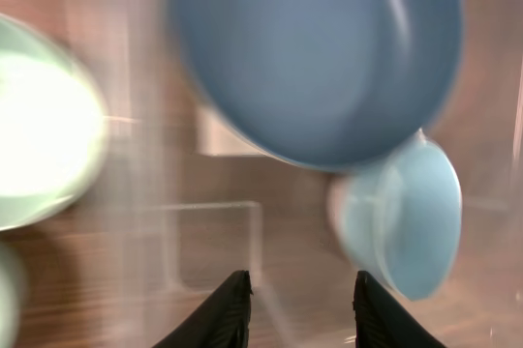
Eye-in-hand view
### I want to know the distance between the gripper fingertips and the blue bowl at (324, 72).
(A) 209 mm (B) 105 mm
A

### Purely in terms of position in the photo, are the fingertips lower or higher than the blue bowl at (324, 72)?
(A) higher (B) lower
B

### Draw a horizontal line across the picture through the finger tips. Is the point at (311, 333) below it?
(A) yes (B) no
A

